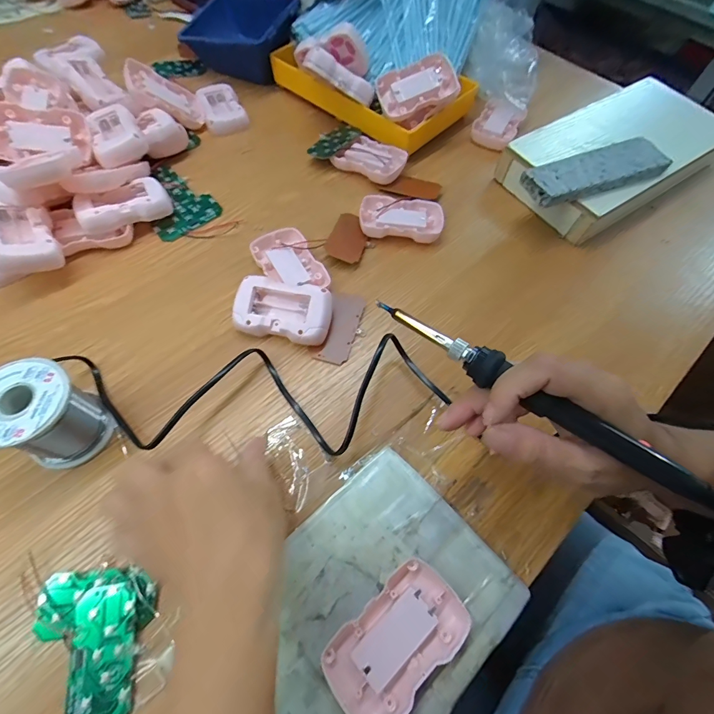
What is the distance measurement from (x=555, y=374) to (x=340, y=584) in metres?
0.195

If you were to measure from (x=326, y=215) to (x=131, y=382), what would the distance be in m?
0.263

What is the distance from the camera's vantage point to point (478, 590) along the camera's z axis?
0.261 meters

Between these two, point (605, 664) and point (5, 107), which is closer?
point (605, 664)

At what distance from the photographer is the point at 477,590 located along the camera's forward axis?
0.261 meters

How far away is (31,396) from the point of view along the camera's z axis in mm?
255

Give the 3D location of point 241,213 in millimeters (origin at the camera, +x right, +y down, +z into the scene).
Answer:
(-129, -160, 426)

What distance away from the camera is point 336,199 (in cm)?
44.4

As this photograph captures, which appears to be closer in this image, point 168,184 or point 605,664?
point 605,664

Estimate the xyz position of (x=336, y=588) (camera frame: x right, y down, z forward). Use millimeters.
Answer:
(-14, 157, 258)

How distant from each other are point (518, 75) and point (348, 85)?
0.222 m

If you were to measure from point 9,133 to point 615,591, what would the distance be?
0.750 m

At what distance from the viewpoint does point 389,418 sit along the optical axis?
0.323 m

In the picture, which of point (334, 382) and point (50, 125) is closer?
point (334, 382)

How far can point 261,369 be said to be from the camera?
1.096 feet

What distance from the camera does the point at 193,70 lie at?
0.547 metres

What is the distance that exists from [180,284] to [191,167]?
0.169 metres

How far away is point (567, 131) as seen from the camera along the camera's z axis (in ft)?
1.438

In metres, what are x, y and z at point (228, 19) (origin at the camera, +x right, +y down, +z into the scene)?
(-0.183, -0.482, 0.543)

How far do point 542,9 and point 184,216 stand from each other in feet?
4.131

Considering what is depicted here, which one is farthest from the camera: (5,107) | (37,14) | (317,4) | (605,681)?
(37,14)

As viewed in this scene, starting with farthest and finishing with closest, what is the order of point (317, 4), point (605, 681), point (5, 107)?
point (317, 4)
point (5, 107)
point (605, 681)

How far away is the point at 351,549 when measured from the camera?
269 mm
